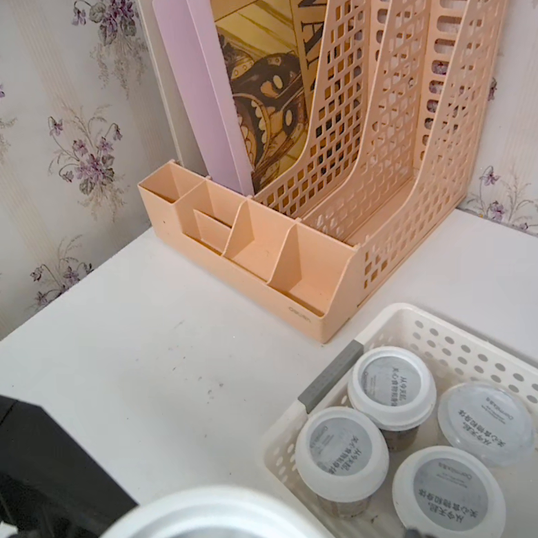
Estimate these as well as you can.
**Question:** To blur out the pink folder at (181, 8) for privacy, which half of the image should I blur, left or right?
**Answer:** left

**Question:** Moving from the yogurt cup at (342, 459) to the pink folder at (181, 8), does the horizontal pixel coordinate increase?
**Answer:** no

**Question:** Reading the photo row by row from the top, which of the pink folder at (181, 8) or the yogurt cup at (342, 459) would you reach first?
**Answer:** the pink folder

